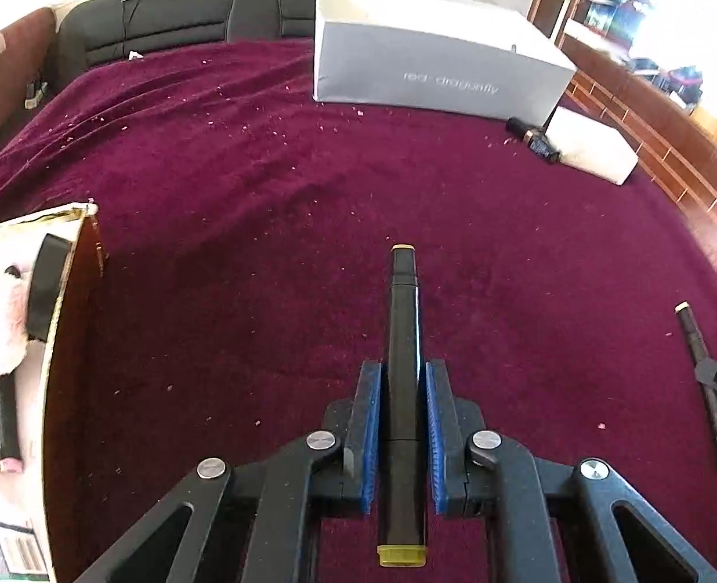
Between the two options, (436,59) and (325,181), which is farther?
(436,59)

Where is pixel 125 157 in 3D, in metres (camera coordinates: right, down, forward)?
(-0.211, -0.115, 0.251)

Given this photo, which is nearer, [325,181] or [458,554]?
[458,554]

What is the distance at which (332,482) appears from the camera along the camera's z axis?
0.225 ft

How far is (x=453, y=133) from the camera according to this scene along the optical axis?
12.67 inches

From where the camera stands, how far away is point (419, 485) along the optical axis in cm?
8.3

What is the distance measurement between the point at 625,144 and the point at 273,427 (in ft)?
1.539

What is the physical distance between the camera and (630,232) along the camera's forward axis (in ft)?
0.890

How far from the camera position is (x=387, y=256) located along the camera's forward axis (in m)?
0.214

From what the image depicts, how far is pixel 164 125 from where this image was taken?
0.283 meters

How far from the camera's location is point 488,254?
0.740 feet

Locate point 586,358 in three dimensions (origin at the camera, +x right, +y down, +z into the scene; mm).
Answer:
(139, 43, 184)

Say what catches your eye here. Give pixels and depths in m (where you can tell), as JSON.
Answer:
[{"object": "open box", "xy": [58, 337]}, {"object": "long grey box", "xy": [432, 58], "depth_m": 0.284}, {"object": "maroon cloth", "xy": [258, 215], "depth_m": 0.223}, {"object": "small white box", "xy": [591, 148], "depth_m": 0.305}]

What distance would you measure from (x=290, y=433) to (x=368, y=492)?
0.294 feet

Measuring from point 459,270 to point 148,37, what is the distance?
1372 mm

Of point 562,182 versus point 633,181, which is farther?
point 633,181

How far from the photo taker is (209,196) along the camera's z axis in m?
0.229

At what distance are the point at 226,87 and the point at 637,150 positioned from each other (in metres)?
1.014
